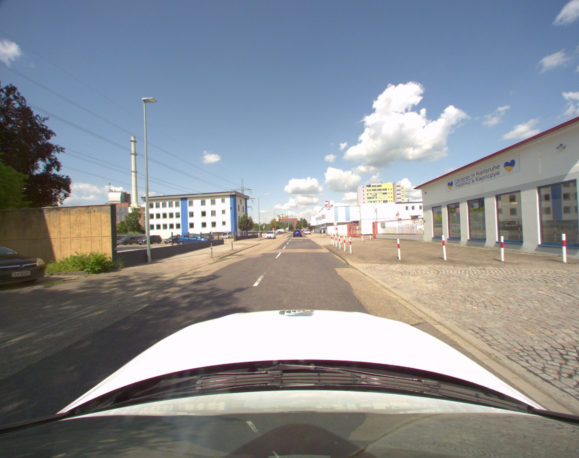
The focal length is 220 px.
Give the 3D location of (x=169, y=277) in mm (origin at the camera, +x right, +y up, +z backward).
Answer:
(-4841, -1914, -8485)

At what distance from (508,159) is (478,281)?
7873mm

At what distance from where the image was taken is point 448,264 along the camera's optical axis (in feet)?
26.1

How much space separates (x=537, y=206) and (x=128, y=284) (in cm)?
1580

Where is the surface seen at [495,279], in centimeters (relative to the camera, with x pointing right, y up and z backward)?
(542, -137, -581)

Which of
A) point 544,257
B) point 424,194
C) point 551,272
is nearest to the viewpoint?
point 551,272

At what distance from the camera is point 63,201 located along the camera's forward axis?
21761mm

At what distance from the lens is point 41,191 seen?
790 inches

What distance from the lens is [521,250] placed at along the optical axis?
30.9ft

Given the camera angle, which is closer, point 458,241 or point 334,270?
point 334,270

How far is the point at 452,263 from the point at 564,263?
10.2ft

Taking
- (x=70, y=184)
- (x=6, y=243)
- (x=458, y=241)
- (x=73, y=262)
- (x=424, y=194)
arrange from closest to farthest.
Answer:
(x=73, y=262) < (x=6, y=243) < (x=458, y=241) < (x=424, y=194) < (x=70, y=184)

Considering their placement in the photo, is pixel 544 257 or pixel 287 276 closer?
pixel 287 276

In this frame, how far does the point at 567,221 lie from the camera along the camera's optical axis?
771cm

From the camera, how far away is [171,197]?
196 feet

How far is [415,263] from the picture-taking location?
28.2ft

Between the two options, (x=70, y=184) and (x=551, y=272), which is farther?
(x=70, y=184)

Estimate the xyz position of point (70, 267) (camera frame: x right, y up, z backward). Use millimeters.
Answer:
(-9578, -1686, -9279)

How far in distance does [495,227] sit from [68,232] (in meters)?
20.0

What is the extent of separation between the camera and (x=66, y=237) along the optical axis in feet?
31.7

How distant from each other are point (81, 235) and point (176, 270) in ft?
14.0

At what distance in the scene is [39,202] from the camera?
66.1ft

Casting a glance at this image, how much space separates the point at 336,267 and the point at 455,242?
9.78 m
